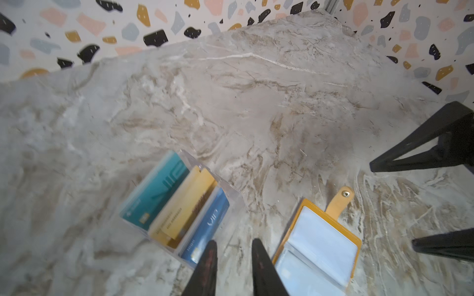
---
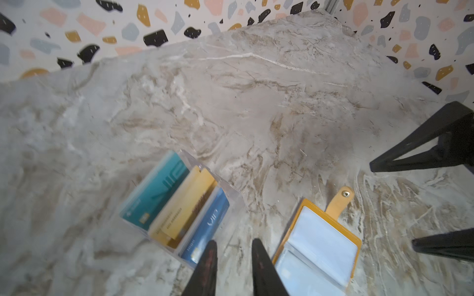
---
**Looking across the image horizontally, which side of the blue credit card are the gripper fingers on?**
right

